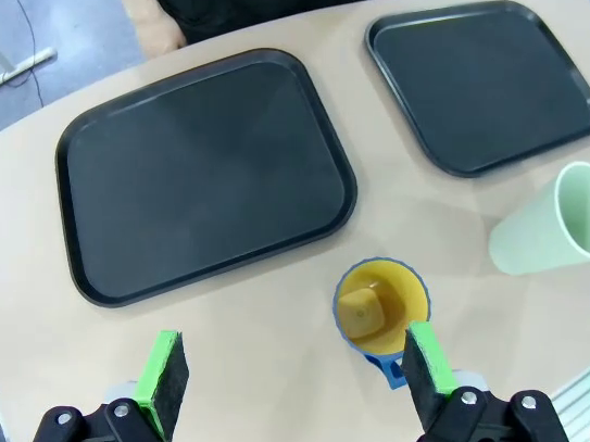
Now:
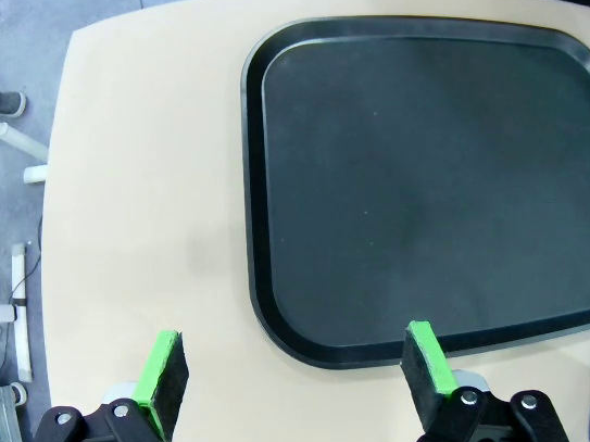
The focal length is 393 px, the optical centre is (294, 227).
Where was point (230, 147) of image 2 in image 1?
[58, 197]
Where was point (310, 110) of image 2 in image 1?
[94, 164]
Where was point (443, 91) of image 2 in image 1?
[169, 127]
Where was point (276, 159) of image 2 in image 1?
[80, 197]
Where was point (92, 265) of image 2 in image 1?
[1, 284]
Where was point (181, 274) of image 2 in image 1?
[44, 275]
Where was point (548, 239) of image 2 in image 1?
[251, 196]
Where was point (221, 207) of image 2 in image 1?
[57, 232]
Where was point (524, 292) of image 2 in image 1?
[237, 235]
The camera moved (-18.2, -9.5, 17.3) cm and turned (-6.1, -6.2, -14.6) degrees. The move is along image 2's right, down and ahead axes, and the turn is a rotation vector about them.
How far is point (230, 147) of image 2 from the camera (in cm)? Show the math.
Match in image 1: (58, 197)
Lens distortion: too large to triangulate
Depth ~ 28.9 cm
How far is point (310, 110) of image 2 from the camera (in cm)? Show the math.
Match in image 1: (94, 164)
Lens distortion: too large to triangulate
Depth ~ 28.7 cm
